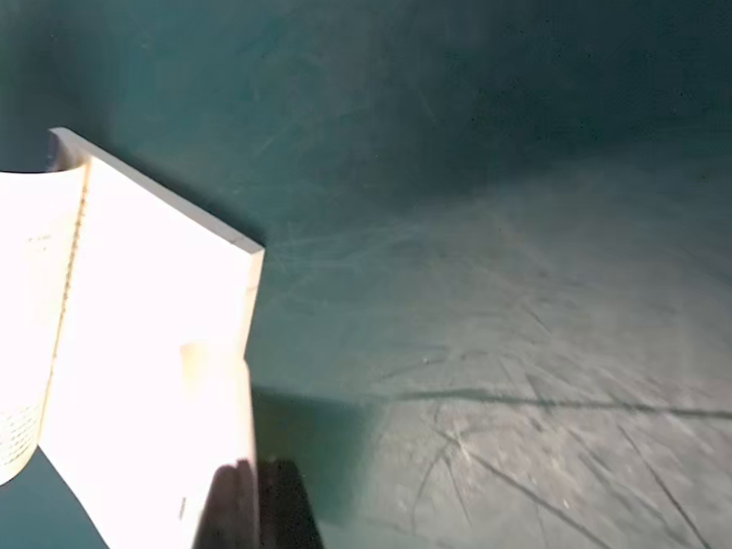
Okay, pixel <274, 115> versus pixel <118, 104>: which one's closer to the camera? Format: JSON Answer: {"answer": "pixel <274, 115>"}
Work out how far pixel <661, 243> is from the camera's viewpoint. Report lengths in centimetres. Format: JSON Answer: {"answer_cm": 15.0}
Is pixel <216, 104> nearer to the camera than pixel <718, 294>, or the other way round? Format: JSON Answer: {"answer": "pixel <718, 294>"}
